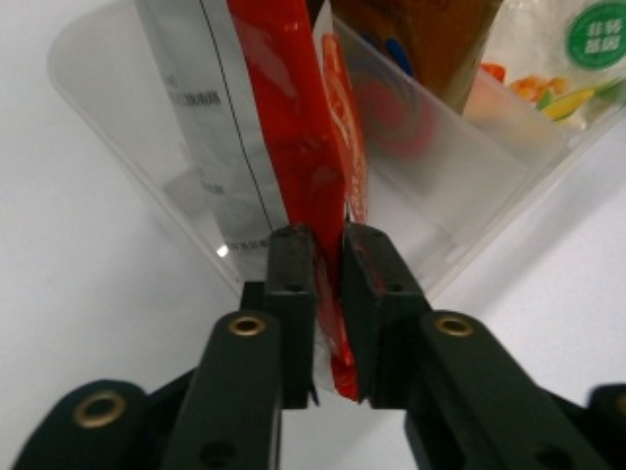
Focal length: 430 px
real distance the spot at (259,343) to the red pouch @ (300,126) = 1.9 inches.
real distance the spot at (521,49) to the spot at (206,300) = 7.0 inches.
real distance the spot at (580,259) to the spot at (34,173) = 11.3 inches.
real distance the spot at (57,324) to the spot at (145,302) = 1.5 inches.
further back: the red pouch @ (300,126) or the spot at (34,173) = The spot at (34,173).
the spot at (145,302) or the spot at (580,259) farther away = The spot at (580,259).
